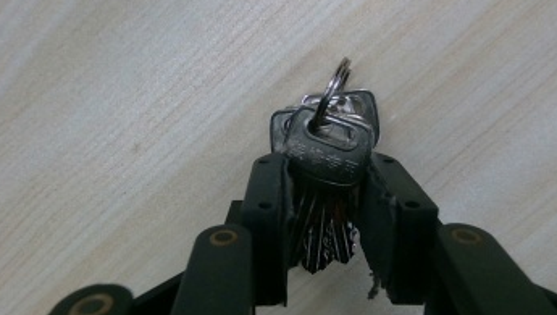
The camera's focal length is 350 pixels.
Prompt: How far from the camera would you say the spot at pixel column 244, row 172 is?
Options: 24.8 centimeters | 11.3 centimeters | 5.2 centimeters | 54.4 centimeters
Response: 11.3 centimeters

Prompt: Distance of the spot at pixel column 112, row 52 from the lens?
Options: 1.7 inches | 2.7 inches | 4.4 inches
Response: 4.4 inches

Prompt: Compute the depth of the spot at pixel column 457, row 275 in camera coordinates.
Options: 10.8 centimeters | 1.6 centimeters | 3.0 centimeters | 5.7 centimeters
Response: 5.7 centimeters

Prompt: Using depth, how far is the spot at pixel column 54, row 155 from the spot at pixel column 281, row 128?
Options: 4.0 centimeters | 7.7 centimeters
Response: 7.7 centimeters

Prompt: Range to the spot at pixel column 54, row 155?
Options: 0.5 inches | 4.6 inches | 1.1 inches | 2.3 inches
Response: 4.6 inches

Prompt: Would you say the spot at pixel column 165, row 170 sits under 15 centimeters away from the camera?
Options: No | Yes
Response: Yes

